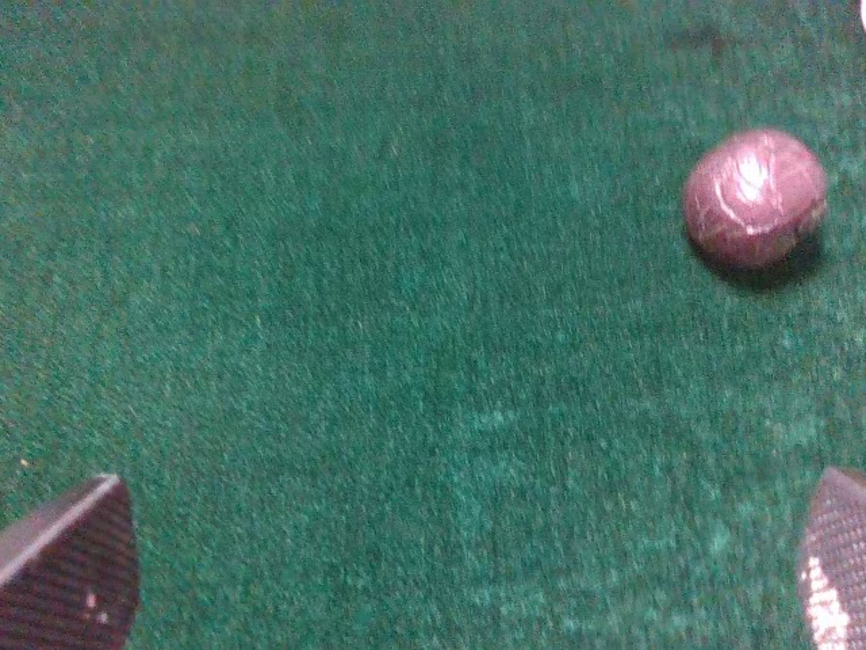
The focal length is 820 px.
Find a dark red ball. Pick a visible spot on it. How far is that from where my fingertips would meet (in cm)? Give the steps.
Where the fingertips would meet: pixel (463, 529), depth ≈ 12.4 cm
Dark red ball: pixel (754, 198), depth ≈ 35.5 cm
Forward = object depth − fingertip depth = 35.5 − 12.4 = 23.1 cm
Right of the fingertips ≈ 13.1 cm
Down from the fingertips ≈ -8.7 cm
Distance = √(forward² + right² + down²) = √(23.1² + 13.1² + (-8.7)²) = 27.9 cm
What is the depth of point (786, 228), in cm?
35.9
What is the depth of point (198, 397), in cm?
35.7
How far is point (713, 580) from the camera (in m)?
0.338
